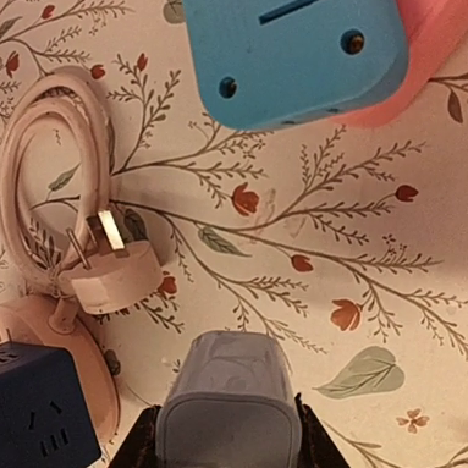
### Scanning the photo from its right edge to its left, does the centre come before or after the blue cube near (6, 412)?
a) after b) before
b

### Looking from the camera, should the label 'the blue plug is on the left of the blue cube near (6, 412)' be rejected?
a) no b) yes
b

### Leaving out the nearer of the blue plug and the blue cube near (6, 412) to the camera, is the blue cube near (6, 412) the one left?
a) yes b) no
a

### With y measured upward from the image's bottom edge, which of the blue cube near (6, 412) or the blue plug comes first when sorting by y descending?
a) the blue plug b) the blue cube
a

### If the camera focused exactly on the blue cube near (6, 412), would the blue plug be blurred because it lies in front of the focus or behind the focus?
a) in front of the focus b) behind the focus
a

